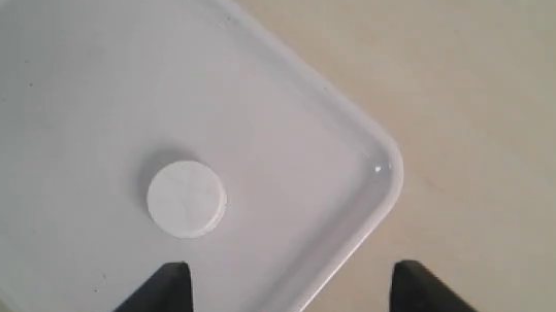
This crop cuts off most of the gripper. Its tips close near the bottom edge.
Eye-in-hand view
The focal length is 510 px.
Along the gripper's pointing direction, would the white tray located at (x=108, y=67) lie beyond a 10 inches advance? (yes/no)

no

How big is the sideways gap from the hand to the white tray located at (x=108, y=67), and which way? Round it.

left by 4 inches

